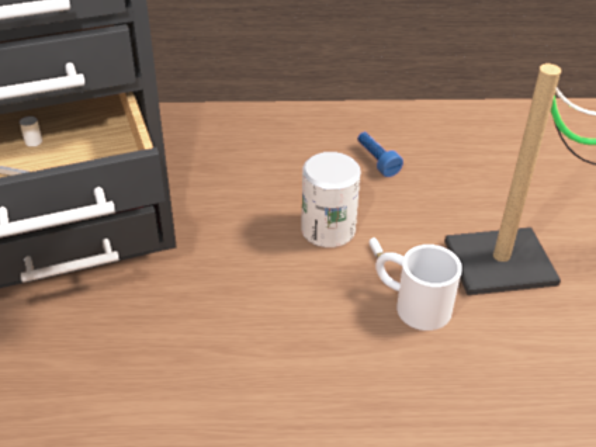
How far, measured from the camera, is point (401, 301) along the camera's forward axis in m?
0.945

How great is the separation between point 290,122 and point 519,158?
1.488 feet

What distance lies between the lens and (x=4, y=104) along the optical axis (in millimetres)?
814

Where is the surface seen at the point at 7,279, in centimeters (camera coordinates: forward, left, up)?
(96.5, 35.8, -6.8)

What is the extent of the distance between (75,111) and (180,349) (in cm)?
31.6

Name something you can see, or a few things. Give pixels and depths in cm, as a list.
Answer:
- can (329,198): 98.6 cm
- bolt (384,159): 114.0 cm
- mug (418,295): 91.1 cm

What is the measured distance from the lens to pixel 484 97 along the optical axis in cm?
273.6

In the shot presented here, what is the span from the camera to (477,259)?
1015 mm

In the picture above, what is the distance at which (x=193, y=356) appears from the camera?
2.991 ft

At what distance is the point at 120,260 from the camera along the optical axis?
102.5 centimetres

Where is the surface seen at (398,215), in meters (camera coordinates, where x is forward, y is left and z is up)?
(1.099, -0.141, 0.011)

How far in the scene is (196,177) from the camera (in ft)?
3.790

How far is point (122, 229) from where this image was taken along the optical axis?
3.206 feet
